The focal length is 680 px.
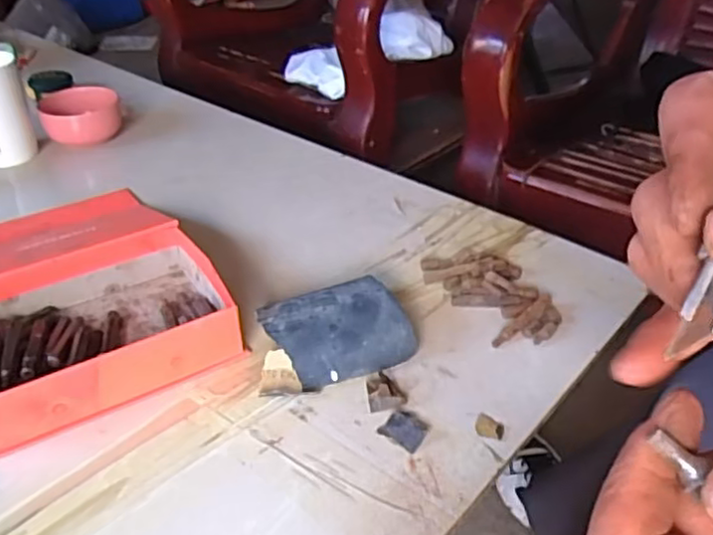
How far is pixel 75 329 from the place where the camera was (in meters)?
0.571

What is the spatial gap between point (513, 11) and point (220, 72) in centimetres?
72.8

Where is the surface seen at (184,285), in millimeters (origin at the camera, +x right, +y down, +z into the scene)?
(-163, 17, 640)

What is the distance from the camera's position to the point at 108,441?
499 millimetres

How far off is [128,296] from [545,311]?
38.4 cm

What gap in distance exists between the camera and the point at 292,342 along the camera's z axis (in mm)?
537

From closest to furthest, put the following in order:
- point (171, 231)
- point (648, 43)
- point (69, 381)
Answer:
point (69, 381) → point (171, 231) → point (648, 43)

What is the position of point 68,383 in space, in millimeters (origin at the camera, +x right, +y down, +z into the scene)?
(-210, 84, 491)

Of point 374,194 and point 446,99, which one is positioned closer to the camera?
point 374,194

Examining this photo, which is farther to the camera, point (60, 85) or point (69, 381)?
point (60, 85)

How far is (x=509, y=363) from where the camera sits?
567 millimetres

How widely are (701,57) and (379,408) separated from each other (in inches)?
50.42

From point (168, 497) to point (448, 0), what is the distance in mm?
1503

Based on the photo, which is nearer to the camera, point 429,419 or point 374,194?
point 429,419

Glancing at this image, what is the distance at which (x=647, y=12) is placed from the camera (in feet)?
4.776

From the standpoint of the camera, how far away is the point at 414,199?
782 mm

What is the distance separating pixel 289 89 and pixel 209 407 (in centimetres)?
100.7

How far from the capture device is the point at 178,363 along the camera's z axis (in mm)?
536

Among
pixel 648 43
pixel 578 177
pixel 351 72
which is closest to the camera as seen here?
pixel 578 177

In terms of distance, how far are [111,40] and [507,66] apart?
6.560 ft

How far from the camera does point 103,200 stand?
78.6cm

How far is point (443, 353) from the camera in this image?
0.574 meters

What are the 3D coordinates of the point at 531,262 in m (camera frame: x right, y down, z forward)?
(0.177, -0.006, 0.684)
